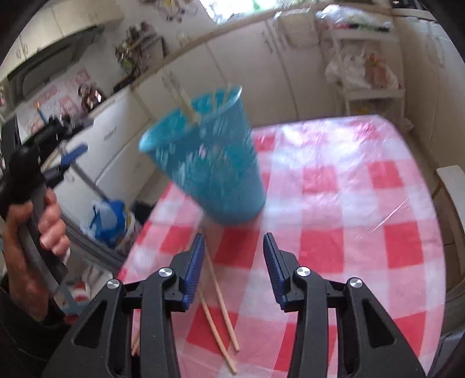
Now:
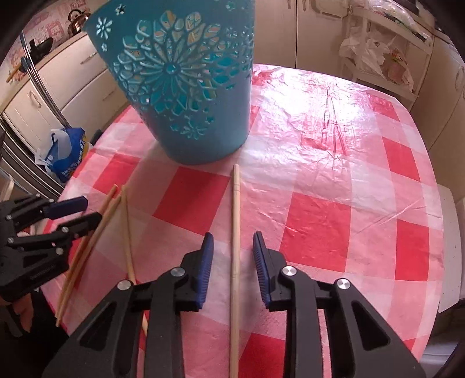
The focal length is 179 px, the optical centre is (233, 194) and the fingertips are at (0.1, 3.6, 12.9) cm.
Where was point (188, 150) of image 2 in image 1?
[228, 216]
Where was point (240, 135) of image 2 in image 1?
[260, 199]
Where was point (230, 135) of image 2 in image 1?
[253, 201]
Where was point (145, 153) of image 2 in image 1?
[196, 222]
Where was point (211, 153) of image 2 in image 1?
[244, 215]
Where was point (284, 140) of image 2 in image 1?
[290, 194]
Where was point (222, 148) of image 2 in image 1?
[250, 211]
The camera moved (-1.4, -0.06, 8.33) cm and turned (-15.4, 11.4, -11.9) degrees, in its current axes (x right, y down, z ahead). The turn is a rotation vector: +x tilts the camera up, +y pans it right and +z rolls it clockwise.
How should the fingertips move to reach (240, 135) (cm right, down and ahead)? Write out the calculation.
Match in image 1: (260, 199)
Lens distortion: too large to triangulate
Estimated depth ~ 16.3 cm
Right of the camera ~ 0.6 cm
Down from the camera ~ -5.6 cm
From the fingertips = (right, down, depth) - fingertips = (0.6, -5.6, 16.3) - (0.1, 3.6, 12.9) = (0.5, -9.2, 3.4) cm
Between the fingers? no
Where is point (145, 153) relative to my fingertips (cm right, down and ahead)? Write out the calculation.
Match in image 1: (196, 222)
Lens distortion: too large to triangulate
Estimated depth ~ 18.9 cm
Right of the camera ~ -10.4 cm
Down from the camera ~ -4.9 cm
From the fingertips = (right, down, depth) - fingertips = (-10.4, -4.9, 18.9) - (0.1, 3.6, 12.9) = (-10.5, -8.5, 6.0) cm
Between the fingers? no
